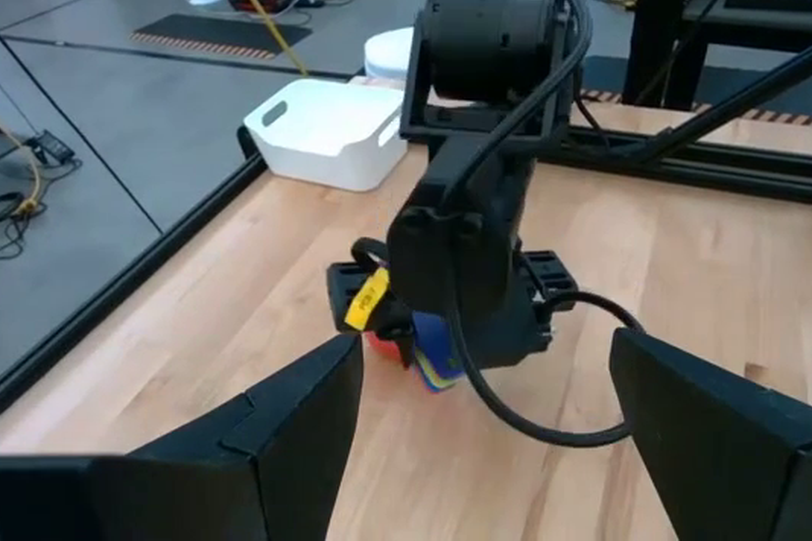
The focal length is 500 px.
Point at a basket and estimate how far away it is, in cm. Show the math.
Location: (326, 131)
Opposite edges: (243, 123), (406, 143)
Apparent size = sqrt((406 - 243)^2 + (143 - 123)^2) = 164 px
True size: about 22.4 cm
Depth = focal length * true size / apparent size = 500 * 22.4 / 164 = 68.3 cm
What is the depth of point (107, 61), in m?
3.339
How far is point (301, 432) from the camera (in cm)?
7.3
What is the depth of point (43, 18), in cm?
401.7
